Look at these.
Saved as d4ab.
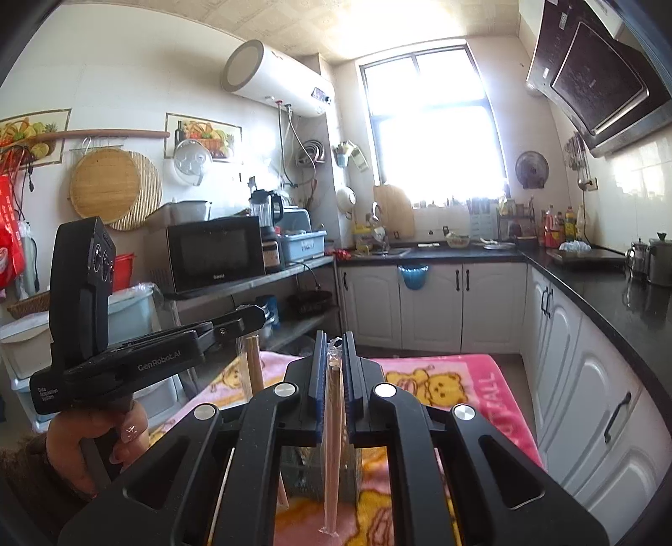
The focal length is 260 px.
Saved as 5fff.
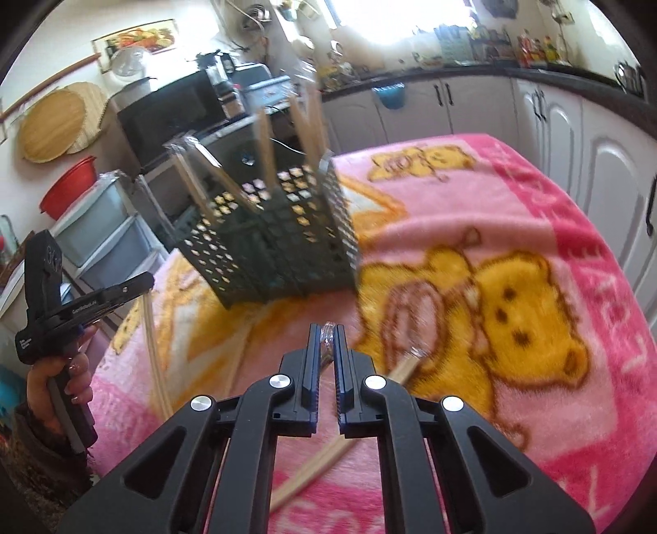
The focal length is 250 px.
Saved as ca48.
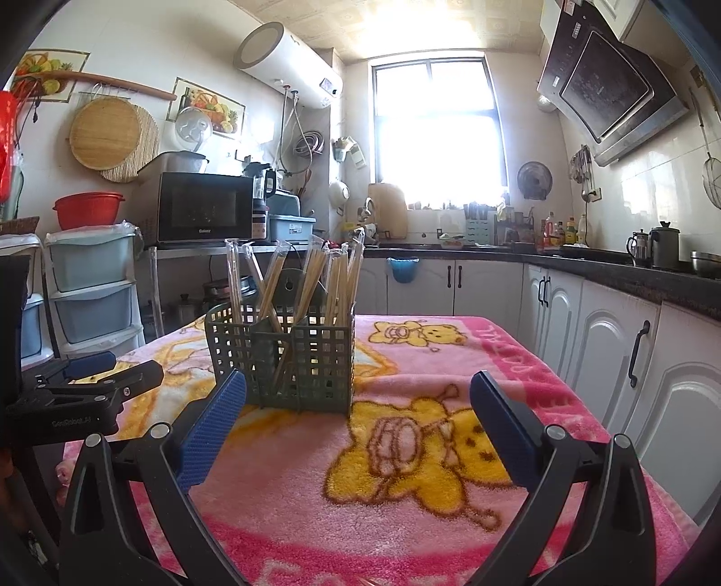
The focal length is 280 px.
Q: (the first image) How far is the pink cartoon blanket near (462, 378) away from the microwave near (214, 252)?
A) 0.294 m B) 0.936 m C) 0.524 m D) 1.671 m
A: B
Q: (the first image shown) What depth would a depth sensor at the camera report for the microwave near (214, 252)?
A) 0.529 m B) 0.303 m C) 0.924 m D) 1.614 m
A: C
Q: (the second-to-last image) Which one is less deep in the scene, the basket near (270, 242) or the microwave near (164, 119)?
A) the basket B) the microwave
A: A
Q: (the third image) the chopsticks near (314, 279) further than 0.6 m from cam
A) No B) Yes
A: A
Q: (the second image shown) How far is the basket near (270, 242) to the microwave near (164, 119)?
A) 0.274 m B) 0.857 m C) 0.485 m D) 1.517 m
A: B
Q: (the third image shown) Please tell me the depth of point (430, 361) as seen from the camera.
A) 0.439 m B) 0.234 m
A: A
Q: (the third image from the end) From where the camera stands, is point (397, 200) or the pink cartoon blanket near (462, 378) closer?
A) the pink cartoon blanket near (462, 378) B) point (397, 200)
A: A
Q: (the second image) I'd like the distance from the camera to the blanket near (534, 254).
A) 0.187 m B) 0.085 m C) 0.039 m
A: A
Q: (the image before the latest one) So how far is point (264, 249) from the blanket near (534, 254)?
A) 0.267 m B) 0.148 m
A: A
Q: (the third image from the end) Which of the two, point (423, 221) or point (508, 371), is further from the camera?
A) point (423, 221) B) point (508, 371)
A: A
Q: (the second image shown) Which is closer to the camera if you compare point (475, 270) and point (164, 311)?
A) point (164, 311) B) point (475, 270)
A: B
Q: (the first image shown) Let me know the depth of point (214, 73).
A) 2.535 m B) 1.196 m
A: B
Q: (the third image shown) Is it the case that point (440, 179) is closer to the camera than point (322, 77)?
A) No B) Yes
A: A
